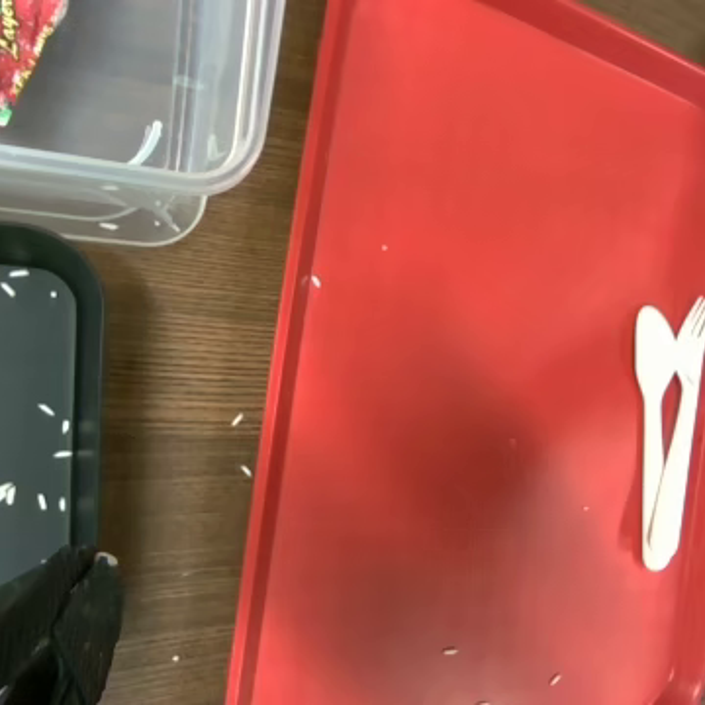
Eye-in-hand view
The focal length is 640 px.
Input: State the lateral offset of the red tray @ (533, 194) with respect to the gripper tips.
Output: Right by 5.8 centimetres
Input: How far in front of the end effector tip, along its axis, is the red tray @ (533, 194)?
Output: 27.0 centimetres
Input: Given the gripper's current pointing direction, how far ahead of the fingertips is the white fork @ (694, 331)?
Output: 28.5 centimetres
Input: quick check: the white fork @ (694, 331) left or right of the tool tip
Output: Right
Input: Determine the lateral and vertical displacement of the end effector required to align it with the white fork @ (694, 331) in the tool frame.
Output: Right by 16.6 centimetres, then down by 8.6 centimetres
